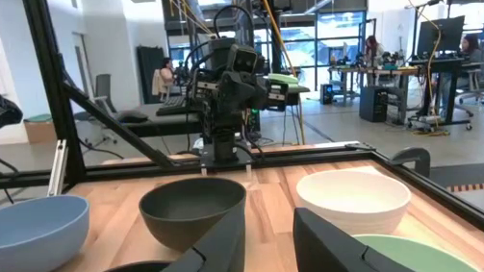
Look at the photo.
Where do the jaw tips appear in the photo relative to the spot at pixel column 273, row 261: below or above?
above
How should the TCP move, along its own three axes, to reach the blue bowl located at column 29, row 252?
262 mm to the left, 165 mm down, 207 mm forward
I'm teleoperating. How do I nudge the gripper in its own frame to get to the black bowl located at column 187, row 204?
103 mm to the left, 179 mm down, 357 mm forward
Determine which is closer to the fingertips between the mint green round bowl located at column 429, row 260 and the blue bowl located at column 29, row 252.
mint green round bowl
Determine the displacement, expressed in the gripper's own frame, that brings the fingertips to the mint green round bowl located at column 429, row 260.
161 mm to the right, 126 mm down, 141 mm forward
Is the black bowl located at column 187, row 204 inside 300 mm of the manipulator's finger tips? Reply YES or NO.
NO
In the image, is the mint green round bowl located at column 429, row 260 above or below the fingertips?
below
